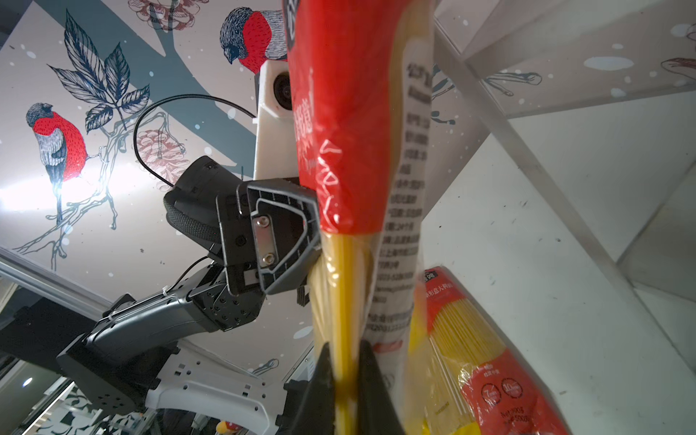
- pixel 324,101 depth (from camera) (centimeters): 7
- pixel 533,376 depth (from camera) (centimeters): 30
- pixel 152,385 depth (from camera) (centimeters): 33
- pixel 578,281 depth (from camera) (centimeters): 32
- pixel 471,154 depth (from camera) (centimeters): 73
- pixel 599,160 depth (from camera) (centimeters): 39
